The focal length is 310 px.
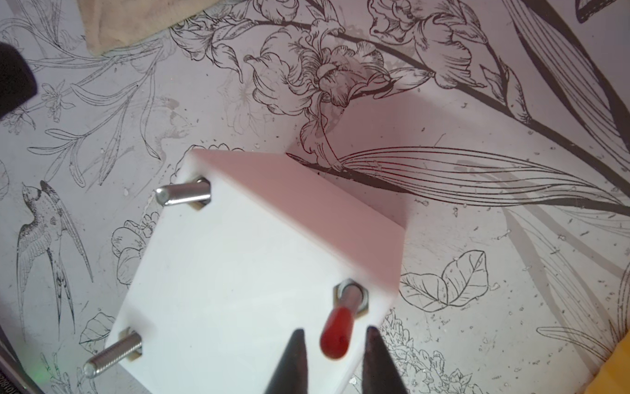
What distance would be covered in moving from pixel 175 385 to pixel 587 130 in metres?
0.265

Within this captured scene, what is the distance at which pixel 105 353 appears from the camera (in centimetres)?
15.1

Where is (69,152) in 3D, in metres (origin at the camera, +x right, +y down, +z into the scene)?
(-0.236, -0.041, 0.315)

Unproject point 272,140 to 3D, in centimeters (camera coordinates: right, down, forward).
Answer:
(-3.3, -4.3, 24.9)

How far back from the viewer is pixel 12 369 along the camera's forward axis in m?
0.364

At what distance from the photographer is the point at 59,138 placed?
317 mm

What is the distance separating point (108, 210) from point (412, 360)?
0.290 m

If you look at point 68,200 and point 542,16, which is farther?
point 68,200

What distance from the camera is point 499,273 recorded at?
8.19 inches

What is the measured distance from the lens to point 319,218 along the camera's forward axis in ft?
0.487

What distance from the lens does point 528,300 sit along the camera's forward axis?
0.204m

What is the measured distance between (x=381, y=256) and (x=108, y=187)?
0.901 feet

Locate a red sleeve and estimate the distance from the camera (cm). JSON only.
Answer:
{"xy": [335, 338], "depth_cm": 9.7}

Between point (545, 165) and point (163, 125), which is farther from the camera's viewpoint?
point (163, 125)

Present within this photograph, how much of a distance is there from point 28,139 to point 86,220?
10.5 cm

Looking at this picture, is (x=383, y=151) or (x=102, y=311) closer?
(x=383, y=151)

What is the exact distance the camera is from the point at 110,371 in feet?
1.058

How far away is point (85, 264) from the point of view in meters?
0.320
